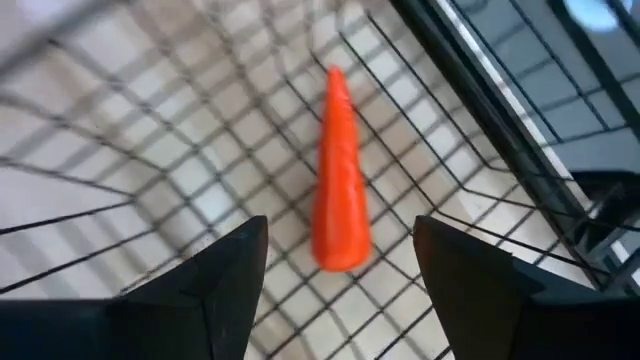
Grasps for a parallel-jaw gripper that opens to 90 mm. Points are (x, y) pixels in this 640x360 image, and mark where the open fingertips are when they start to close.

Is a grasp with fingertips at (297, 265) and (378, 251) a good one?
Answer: No

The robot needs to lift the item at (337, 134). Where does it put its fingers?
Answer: [[299, 167], [369, 166]]

